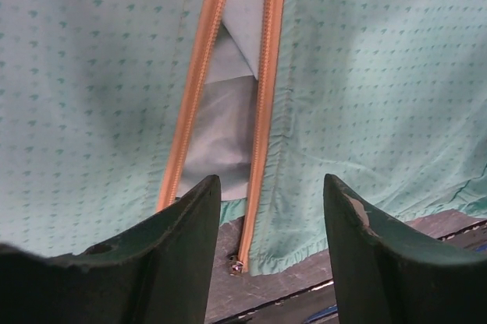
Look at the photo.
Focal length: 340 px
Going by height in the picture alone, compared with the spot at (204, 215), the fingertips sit higher.
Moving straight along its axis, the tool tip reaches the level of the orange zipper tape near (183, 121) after 16 mm.
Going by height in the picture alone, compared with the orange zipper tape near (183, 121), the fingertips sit lower.
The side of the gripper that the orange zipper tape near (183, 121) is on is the left.
